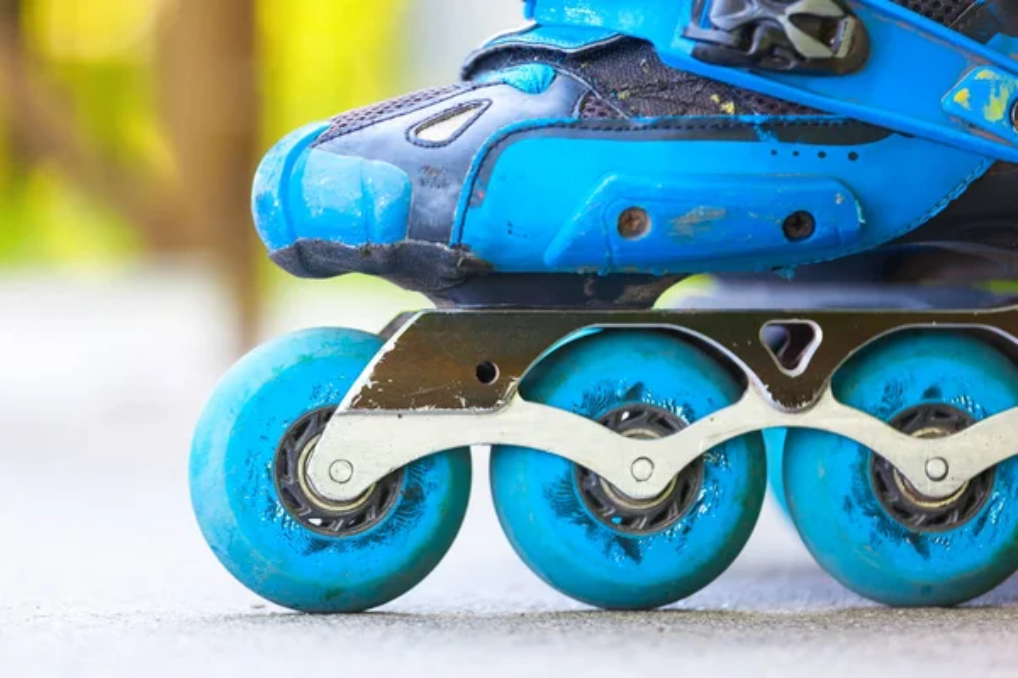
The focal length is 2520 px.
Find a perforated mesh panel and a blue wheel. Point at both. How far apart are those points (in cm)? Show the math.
Perforated mesh panel: at (385, 111), depth ≈ 73.3 cm
Blue wheel: at (289, 505), depth ≈ 70.0 cm
Offset in the image plane ≈ 11.6 cm
Depth offset = 73.3 − 70.0 = 3.3 cm
Distance = √(offset in the image plane² + depth offset²) = √(11.6² + 3.3²) = 12.1 cm
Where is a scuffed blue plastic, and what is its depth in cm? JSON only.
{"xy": [671, 178], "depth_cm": 71.6}
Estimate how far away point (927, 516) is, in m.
0.724
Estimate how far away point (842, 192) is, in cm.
72.4
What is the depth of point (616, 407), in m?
0.713
